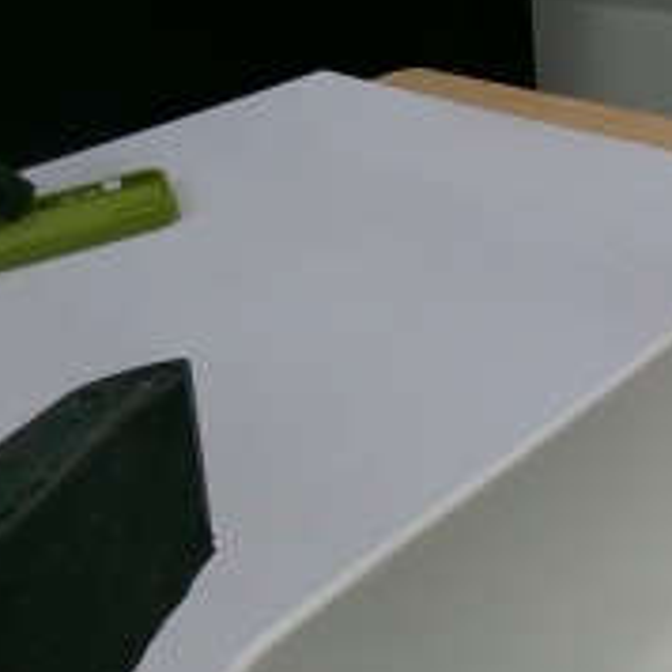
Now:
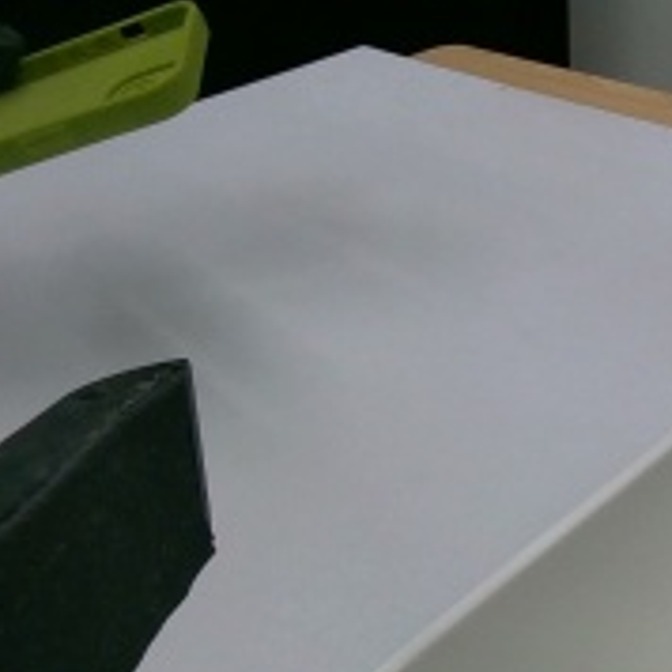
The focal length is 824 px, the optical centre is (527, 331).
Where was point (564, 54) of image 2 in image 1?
[529, 75]
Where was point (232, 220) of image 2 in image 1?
[187, 238]
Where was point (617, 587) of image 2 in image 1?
[532, 556]
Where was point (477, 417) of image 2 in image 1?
[424, 418]
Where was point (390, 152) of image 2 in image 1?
[347, 170]
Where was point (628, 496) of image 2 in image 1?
[536, 462]
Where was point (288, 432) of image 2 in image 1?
[235, 438]
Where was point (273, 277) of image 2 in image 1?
[226, 291]
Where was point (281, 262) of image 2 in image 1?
[234, 276]
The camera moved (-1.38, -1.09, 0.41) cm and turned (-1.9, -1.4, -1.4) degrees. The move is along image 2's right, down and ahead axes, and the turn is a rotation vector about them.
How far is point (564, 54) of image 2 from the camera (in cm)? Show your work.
In image 1: (529, 75)
Lens distortion: small
Corrected for the turn = (529, 75) rotated by (1.9, 1.4, 1.4) degrees = (556, 45)
Parallax in y = 45 - 54 = -9 px, too small to triangulate
Depth ~ 158.1 cm
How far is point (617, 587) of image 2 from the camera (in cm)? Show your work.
In image 1: (532, 556)
Lens distortion: small
Corrected for the turn = (532, 556) rotated by (1.9, 1.4, 1.4) degrees = (547, 527)
Parallax in x = 547 - 617 = -70 px
Pixels from centre = 547 - 527 = 20 px
Depth = (focal length * move right - pixels from centre * move ahead) / parallax = (824 * (-1.38) - 20 * 0.41) / (-70) = (-1137.12 - 8.2) / (-70) = -1145.32 / (-70) = 16.4 cm
